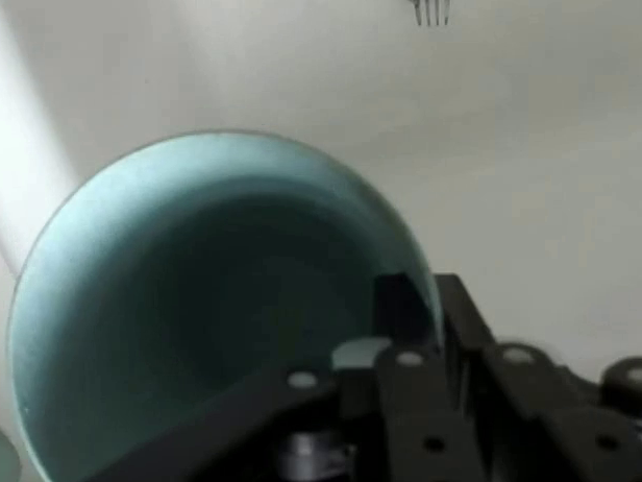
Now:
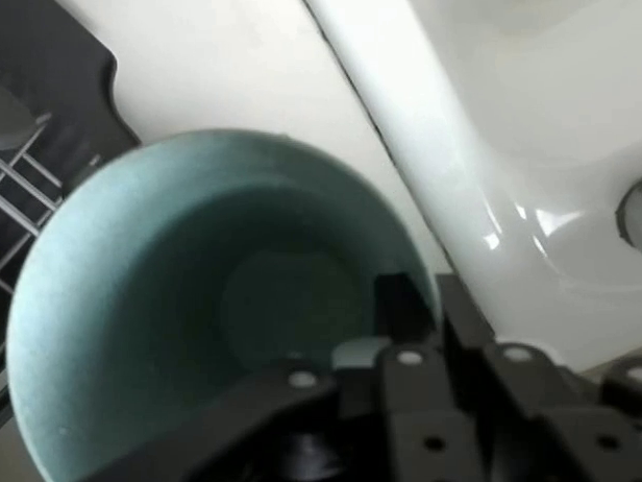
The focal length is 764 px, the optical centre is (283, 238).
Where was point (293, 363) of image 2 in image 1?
on the gripper
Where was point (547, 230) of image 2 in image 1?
hidden
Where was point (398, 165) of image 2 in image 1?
hidden
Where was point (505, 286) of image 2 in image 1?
out of view
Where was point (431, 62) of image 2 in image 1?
hidden
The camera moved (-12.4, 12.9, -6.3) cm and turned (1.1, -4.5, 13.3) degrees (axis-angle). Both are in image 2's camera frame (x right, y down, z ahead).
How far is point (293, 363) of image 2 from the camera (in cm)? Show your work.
Match in image 1: it moves with the camera, so can't triangulate
Depth by eye ≈ 12.3 cm
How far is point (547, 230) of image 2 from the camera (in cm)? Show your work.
Match in image 1: hidden, so can't triangulate
Depth by eye ≈ 43.9 cm
